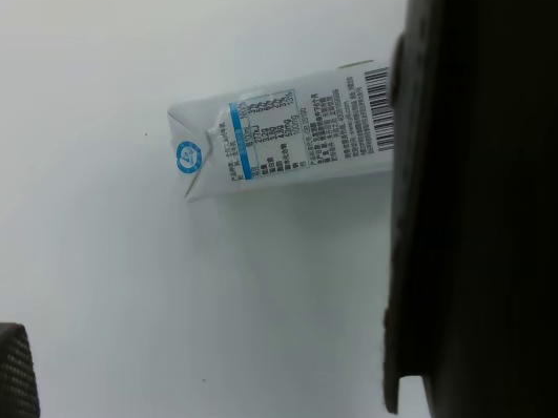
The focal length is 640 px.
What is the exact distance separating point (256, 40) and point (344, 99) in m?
0.086

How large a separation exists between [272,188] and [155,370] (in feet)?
0.375

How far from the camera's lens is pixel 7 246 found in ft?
1.109

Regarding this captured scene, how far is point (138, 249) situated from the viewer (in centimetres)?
33.0

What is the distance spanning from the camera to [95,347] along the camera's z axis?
1.109ft

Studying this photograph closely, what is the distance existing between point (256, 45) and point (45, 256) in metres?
0.155

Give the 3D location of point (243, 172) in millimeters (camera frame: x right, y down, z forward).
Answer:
(-14, -14, 254)

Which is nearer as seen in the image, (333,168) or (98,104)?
(333,168)

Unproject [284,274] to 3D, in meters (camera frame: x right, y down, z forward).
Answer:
(0.003, 0.033, 0.323)

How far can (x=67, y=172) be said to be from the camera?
13.01 inches

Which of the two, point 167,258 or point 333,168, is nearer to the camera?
point 333,168

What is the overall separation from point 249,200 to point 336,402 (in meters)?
0.112

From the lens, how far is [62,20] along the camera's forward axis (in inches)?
12.72

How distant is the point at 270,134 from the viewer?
0.822 ft

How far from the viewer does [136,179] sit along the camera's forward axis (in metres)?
0.327

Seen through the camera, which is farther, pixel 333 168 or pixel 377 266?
pixel 377 266

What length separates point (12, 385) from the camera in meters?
0.110

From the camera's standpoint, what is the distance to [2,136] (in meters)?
0.333

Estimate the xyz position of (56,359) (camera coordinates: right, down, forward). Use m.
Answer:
(-0.118, 0.080, 0.341)

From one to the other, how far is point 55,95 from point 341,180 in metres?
0.151

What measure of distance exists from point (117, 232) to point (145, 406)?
0.093 meters
